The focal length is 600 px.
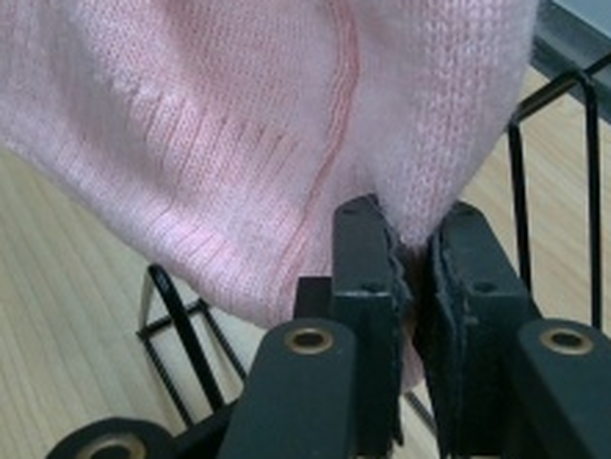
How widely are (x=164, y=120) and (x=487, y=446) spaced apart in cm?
10.3

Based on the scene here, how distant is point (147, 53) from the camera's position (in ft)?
0.459

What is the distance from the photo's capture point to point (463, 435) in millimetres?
80

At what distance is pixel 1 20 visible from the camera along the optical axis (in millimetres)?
148

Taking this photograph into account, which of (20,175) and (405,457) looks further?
(20,175)

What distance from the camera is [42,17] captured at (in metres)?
0.145

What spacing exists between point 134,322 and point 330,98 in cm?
22.5

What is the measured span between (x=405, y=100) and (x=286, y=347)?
4.3 cm

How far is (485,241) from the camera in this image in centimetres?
8.9

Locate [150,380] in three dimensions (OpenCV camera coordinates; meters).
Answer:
(-0.073, 0.072, 0.297)

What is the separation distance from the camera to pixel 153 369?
0.300 meters

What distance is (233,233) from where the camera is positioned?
6.03 inches

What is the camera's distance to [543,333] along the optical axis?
0.227 feet

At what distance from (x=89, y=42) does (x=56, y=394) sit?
208 millimetres

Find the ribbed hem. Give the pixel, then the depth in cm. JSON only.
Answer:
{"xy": [183, 153], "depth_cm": 14.9}

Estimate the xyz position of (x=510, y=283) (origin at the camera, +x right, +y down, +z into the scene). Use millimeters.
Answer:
(27, 7, 77)

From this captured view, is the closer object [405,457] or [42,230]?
[405,457]
